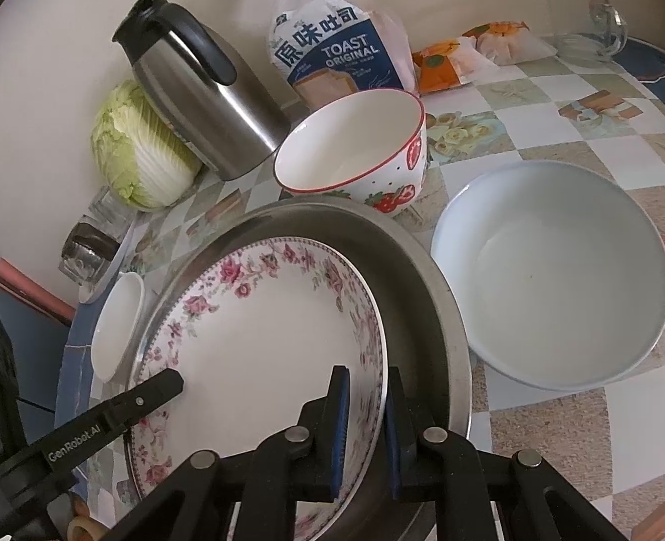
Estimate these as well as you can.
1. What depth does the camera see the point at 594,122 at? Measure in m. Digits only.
0.177
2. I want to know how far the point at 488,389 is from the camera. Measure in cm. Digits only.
13.8
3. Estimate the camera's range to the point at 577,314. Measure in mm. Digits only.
112
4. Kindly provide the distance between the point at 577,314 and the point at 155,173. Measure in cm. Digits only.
48.4
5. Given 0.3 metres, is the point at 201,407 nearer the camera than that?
Yes
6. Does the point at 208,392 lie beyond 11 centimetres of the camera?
Yes
